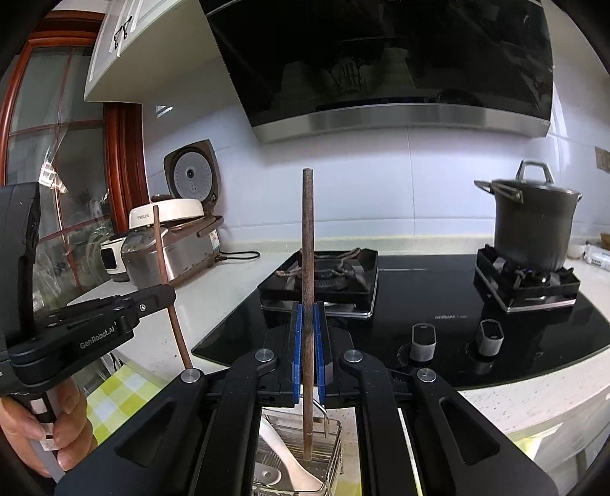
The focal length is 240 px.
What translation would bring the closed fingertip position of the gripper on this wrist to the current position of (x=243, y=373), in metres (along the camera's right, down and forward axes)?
(-0.022, 0.004, -0.061)

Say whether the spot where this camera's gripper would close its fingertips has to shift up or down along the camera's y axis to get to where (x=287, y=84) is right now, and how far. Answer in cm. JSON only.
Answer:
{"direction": "up", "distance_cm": 45.8}

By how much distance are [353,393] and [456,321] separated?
347 mm

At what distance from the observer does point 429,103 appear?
43.4 cm

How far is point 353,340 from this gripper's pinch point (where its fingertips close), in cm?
23.1

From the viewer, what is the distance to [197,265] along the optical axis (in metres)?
0.657

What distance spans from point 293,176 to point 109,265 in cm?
77.9

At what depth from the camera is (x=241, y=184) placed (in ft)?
2.619

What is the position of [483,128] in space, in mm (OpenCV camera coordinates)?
(509, -355, 462)

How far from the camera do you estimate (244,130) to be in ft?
2.372

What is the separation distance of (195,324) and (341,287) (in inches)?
11.76

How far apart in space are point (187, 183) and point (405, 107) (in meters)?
0.776

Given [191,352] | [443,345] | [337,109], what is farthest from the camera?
[337,109]

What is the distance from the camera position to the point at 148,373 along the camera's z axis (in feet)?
0.955

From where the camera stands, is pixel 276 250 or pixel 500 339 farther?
pixel 276 250

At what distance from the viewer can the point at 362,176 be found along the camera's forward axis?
66.3 centimetres

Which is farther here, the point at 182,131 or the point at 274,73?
the point at 182,131

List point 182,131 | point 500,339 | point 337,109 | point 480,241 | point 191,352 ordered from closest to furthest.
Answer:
point 500,339 < point 191,352 < point 337,109 < point 480,241 < point 182,131

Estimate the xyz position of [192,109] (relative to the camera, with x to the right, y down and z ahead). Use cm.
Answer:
(-46.5, -58.1, 75.1)

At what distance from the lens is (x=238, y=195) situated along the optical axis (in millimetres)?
816

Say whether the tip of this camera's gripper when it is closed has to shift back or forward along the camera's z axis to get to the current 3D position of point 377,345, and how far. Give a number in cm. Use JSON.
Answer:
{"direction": "forward", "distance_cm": 17.9}

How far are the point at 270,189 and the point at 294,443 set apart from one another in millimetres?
724

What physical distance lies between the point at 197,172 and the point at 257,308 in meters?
0.591

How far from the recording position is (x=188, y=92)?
72.7 cm

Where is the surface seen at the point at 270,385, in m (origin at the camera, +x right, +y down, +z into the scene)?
(-0.012, 0.044, 0.068)

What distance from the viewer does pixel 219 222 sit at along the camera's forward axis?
755 mm

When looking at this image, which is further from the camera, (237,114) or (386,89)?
(237,114)
